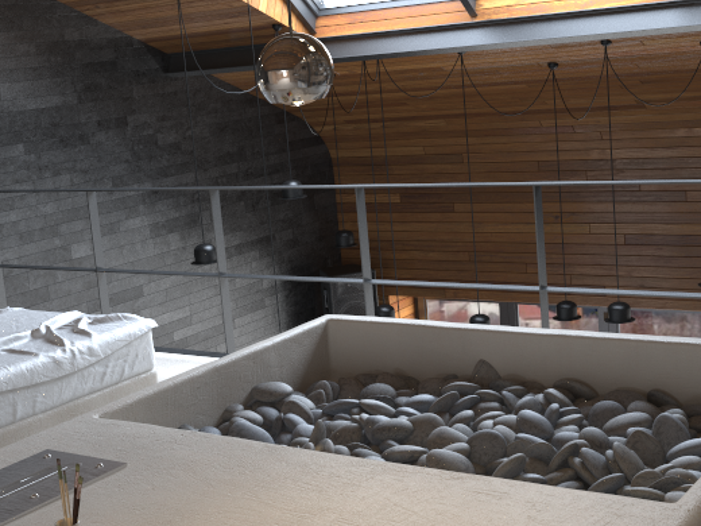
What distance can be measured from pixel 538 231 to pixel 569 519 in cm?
298

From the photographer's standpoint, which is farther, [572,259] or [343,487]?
[572,259]

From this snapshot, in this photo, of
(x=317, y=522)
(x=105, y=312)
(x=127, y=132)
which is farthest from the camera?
(x=127, y=132)

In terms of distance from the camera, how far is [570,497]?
8.63ft

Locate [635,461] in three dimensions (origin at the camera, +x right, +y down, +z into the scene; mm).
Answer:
(748, 523, 3209)

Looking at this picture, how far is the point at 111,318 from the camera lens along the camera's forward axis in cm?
454

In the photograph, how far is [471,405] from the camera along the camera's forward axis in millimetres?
3855

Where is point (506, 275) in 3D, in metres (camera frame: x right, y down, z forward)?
(1.37, 0.11, 10.67)

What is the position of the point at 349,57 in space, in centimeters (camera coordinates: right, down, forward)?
(-1, -145, 845)

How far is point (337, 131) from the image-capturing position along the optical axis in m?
11.1

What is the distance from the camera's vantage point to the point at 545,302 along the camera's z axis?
5.46m

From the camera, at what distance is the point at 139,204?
9.21 metres

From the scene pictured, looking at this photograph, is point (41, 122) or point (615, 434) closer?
point (615, 434)

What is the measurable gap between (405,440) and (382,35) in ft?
17.2

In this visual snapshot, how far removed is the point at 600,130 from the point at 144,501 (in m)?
7.64

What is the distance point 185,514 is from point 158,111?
700 cm

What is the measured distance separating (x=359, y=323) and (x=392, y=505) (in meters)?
1.82

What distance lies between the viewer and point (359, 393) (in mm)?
4252

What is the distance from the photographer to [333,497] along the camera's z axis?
108 inches

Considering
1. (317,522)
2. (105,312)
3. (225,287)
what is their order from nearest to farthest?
(317,522) < (225,287) < (105,312)

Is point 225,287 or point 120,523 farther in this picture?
point 225,287

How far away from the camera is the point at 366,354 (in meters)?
4.46

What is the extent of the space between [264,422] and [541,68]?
5437 mm
